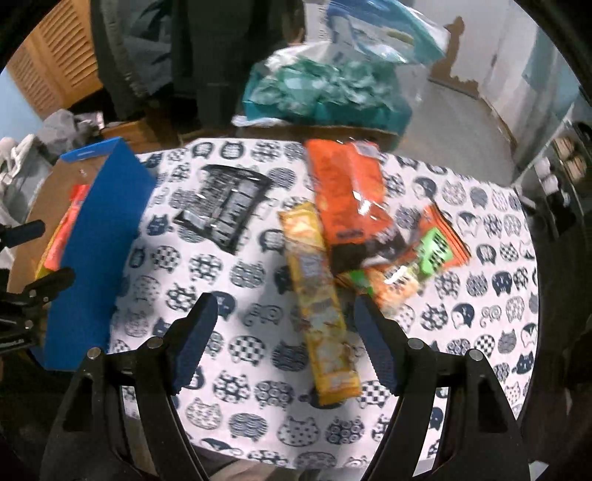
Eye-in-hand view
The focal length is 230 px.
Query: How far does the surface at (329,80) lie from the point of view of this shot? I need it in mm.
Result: approx. 335 millimeters
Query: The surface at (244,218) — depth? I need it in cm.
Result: approx. 26.9 centimeters
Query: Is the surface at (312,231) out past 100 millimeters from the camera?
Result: yes
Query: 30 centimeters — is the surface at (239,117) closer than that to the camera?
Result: no
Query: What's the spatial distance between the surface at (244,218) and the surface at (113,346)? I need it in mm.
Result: approx. 252 millimeters
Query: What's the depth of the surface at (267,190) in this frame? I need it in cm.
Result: approx. 29.2 centimeters
